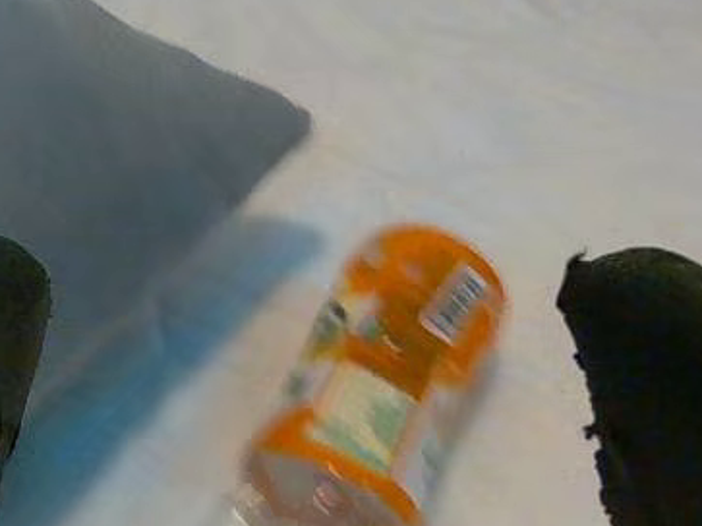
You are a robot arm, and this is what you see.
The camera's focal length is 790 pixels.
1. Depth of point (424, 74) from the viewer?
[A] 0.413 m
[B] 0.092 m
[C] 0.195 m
[A] 0.413 m
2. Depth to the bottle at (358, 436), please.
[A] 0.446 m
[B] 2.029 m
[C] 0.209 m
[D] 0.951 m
[C] 0.209 m
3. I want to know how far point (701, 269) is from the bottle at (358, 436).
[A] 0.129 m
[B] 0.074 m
[A] 0.129 m
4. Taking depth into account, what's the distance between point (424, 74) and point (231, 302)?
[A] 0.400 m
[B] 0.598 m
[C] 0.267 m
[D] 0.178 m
[D] 0.178 m
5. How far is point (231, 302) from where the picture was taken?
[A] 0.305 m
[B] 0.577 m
[A] 0.305 m
